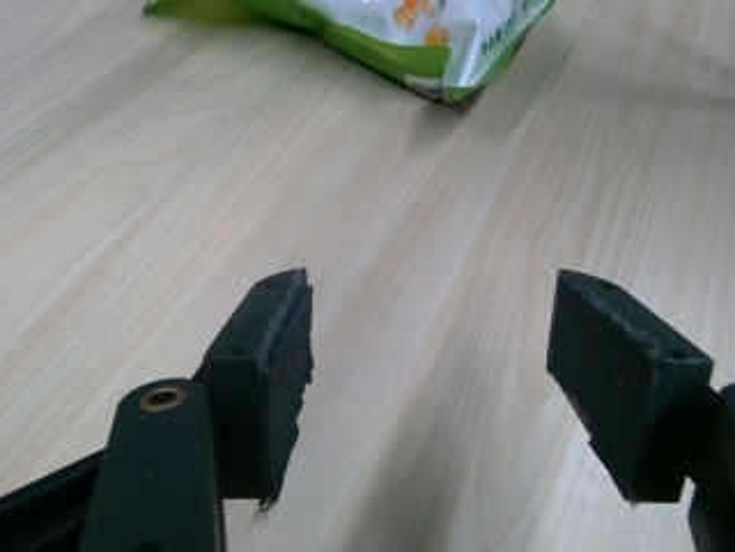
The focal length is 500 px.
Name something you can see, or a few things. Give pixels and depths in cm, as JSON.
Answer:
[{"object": "bag", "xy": [430, 35], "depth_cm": 20.9}]

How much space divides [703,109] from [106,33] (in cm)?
30.9

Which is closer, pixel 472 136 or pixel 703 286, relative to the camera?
pixel 703 286

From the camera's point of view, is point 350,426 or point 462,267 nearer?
point 350,426

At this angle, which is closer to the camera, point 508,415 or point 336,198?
point 508,415

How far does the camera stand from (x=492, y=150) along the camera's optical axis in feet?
0.708

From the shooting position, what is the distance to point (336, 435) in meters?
0.146

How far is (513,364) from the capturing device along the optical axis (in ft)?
0.520

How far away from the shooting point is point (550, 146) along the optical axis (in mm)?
218

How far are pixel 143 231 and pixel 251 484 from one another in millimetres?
144

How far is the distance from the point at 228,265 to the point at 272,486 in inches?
4.67

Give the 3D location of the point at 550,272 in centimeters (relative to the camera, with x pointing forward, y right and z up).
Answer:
(17.9, 6.7, 0.1)

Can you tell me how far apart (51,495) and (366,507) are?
0.089m

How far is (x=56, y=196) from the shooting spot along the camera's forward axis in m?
0.203

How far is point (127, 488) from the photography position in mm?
54

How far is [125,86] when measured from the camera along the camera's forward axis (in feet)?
0.801

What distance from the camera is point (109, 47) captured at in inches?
10.38

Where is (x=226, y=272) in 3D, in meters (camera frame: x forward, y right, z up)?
(0.181, -0.050, 0.001)
